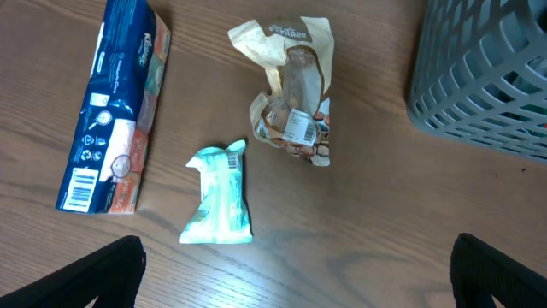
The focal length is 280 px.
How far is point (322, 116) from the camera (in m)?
0.386
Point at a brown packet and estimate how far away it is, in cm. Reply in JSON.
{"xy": [287, 45], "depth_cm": 35.1}
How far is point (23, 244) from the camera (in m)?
0.360
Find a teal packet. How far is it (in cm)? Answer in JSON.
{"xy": [219, 226], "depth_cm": 33.1}
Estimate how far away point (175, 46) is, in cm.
40.9
